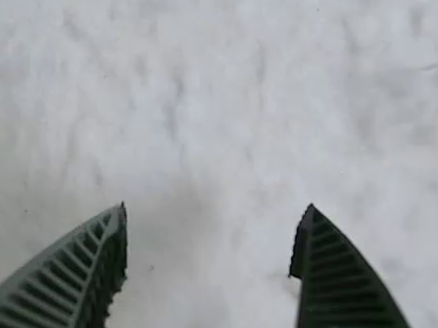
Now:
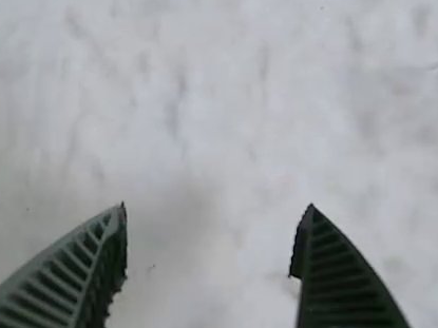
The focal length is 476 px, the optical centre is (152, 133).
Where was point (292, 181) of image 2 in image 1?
[290, 183]
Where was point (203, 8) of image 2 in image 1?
[200, 10]
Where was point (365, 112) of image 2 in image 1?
[362, 113]
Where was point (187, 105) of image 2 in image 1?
[185, 107]
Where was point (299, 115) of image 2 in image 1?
[296, 116]
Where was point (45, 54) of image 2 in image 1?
[43, 56]
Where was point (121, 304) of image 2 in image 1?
[121, 304]
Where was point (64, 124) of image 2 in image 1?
[63, 127]
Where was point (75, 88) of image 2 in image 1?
[73, 90]
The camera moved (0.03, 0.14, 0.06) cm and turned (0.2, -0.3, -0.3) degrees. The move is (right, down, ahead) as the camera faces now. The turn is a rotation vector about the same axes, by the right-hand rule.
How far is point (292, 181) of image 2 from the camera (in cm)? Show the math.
Same point in image 1: (290, 183)
Lens distortion: small
Without the rotation = (290, 183) rotated by (-0.2, 0.3, 0.3) degrees = (292, 185)
Disparity in y = 185 − 181 = 4 px, too small to triangulate
Depth by eye ≈ 16.4 cm
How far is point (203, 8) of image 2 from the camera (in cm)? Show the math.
Same point in image 1: (200, 10)
Lens distortion: small
Without the rotation = (200, 10) rotated by (-0.2, 0.3, 0.3) degrees = (203, 12)
Disparity in y = 12 − 8 = 4 px, too small to triangulate
Depth by eye ≈ 18.8 cm
